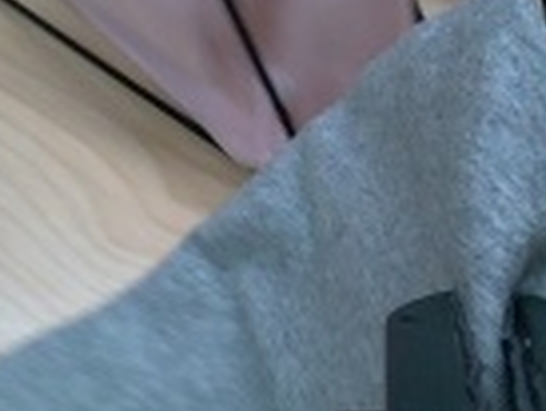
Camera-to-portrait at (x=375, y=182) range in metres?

Portrait not found.

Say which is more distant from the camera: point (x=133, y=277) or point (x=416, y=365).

point (x=133, y=277)

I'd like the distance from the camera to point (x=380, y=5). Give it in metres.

0.256

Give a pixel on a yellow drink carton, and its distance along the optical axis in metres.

Not in view.

